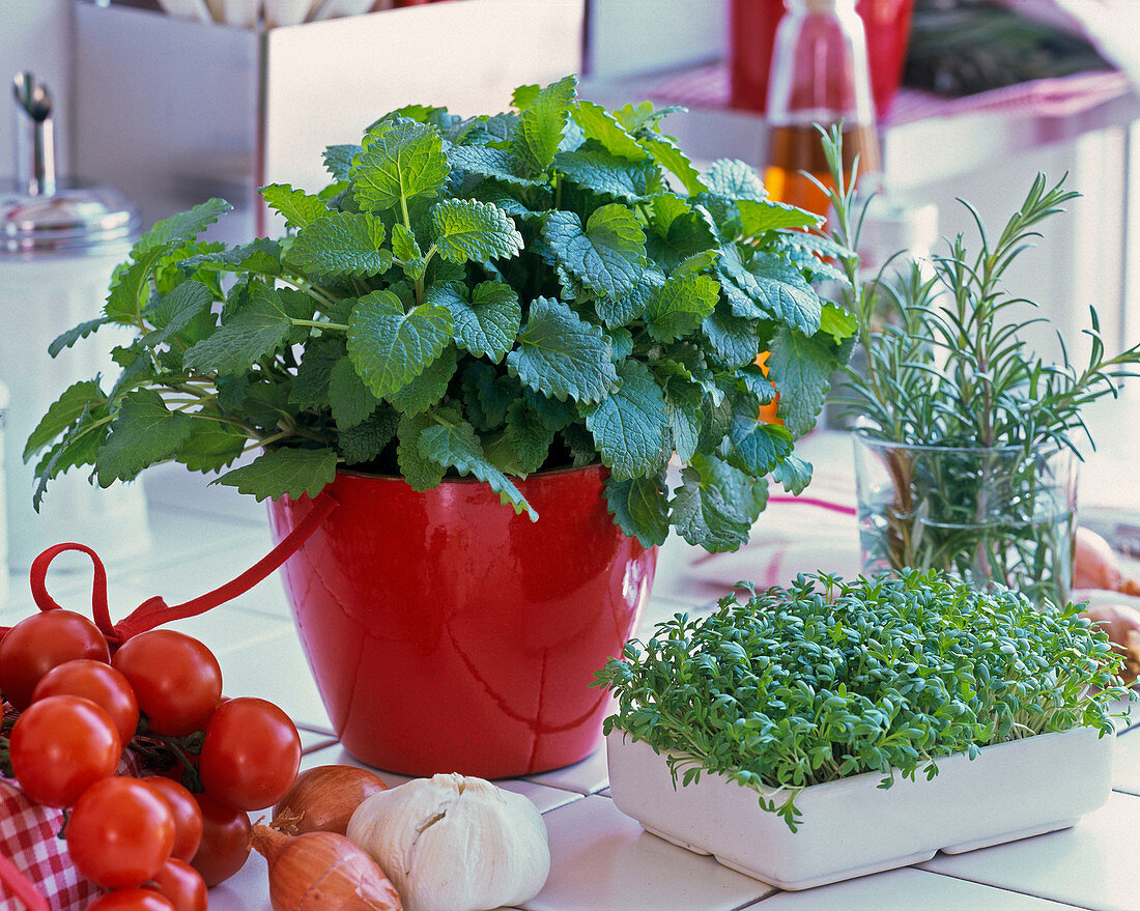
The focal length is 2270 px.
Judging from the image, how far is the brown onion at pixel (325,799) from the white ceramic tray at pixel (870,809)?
distance from the brown onion at pixel (325,799) to the white ceramic tray at pixel (870,809) is roughly 193 mm
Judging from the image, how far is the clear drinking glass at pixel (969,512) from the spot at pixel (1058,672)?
distance from the clear drinking glass at pixel (969,512) to the spot at pixel (1058,672) is roughly 151 mm
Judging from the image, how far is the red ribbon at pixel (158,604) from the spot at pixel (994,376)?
distance from the red ribbon at pixel (158,604) to the spot at pixel (994,376) is roughly 364 mm
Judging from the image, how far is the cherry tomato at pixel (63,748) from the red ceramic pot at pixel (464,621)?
distance from the cherry tomato at pixel (63,748) to the red ceramic pot at pixel (464,621) is roughly 182 mm
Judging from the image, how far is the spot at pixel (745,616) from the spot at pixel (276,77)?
distance from the spot at pixel (745,616) to the spot at pixel (276,77) is roughly 506 mm
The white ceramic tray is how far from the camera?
The white ceramic tray is at a depth of 784 mm.
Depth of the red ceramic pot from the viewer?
In camera coordinates, the red ceramic pot has a depth of 849 mm.
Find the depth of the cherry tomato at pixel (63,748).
The range from the camera to the cherry tomato at pixel (63,748) is 716 mm.
